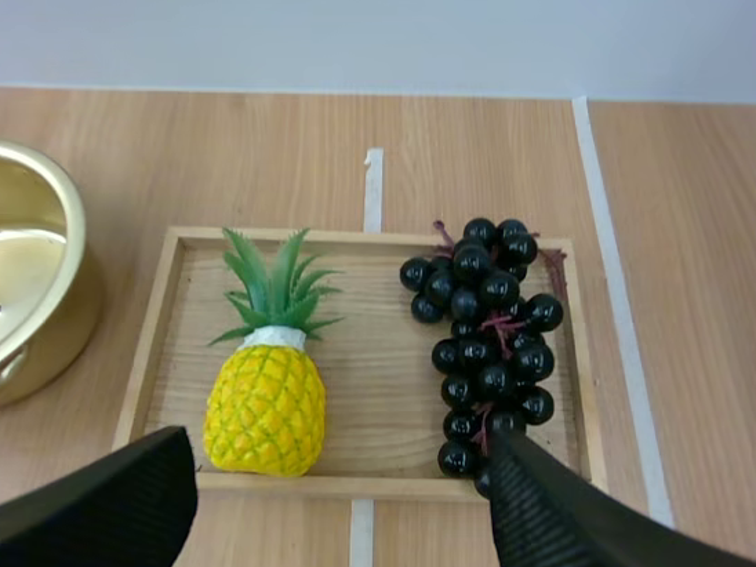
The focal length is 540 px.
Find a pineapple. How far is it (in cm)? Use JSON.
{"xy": [265, 417], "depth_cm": 24.7}
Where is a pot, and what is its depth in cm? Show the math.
Pixel: (29, 280)
Endpoints: (29, 149), (29, 392)
Size in pixels = 392 − 149 = 243 px
True size ≈ 13.9 cm
Distance from the camera = focal length × true size ÷ size in pixels = 540 × 13.9 ÷ 243 = 30.9 cm
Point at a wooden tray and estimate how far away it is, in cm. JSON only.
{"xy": [385, 411], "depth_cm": 30.7}
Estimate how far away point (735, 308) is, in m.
0.350
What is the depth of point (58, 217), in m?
0.344
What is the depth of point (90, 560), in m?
0.080
